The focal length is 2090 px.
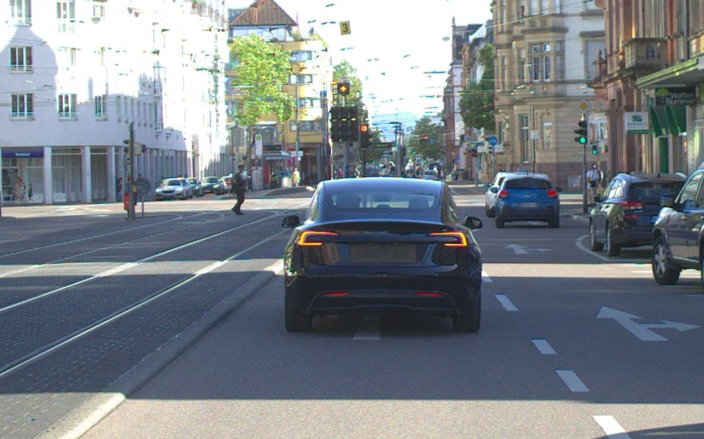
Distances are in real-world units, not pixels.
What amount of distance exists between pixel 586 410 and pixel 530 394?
1043 mm

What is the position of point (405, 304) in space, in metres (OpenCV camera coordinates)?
(0.47, 0.74, 18.46)

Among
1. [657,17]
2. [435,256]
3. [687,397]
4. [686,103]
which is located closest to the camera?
[687,397]

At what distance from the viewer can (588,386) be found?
598 inches

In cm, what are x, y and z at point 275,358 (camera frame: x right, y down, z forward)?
(-62, 112, 1710)

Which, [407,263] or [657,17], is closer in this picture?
[407,263]

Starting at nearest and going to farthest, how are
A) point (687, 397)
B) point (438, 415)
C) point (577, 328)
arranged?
point (438, 415) < point (687, 397) < point (577, 328)

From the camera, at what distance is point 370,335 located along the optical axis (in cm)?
1917

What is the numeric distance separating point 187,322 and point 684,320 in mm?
5064

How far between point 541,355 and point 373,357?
56.5 inches

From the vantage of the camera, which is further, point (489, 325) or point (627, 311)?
point (627, 311)

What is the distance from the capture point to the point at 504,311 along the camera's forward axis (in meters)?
22.1

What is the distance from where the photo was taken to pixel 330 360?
1706 centimetres

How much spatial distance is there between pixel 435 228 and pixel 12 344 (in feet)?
12.5

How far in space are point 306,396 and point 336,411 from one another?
0.86 m

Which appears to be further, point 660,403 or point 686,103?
point 686,103

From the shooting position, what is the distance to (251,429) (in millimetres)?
12757

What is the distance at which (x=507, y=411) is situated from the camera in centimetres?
1372

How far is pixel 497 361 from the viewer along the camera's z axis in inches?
669

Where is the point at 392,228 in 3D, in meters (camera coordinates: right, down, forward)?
(0.36, 0.08, 18.42)

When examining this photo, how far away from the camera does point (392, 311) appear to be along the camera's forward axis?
1842 centimetres

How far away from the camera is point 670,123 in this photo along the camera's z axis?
2691 inches

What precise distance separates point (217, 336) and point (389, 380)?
12.3 ft
